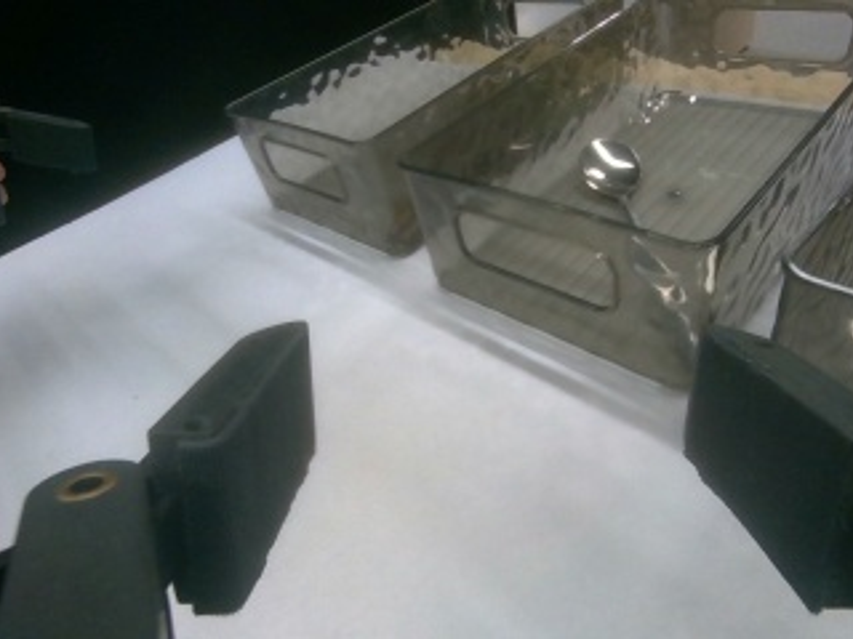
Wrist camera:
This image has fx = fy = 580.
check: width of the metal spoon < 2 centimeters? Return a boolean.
false
